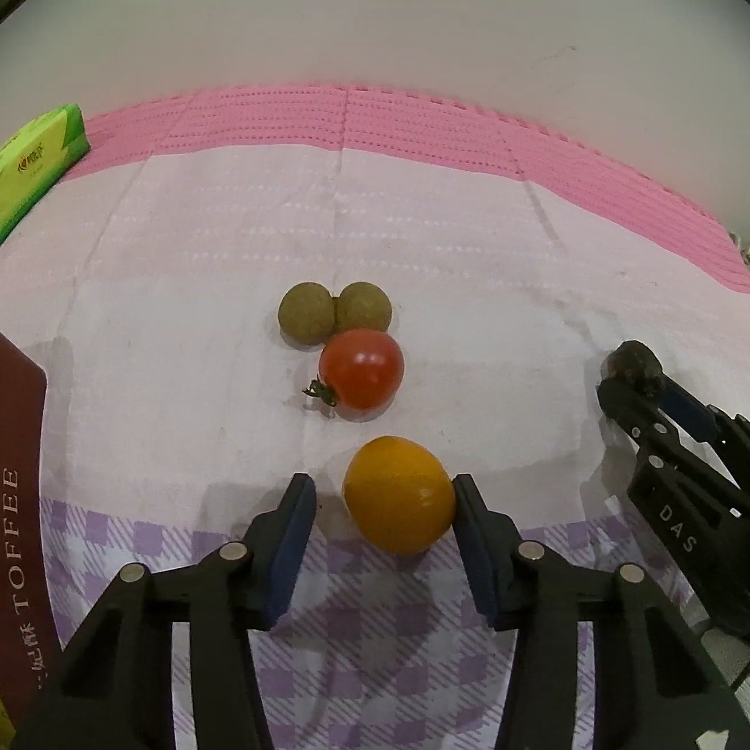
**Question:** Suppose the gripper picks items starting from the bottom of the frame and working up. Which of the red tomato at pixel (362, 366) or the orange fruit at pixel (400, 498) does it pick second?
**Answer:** the red tomato

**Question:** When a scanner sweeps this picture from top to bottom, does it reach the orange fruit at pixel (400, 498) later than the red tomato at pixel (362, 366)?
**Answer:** yes

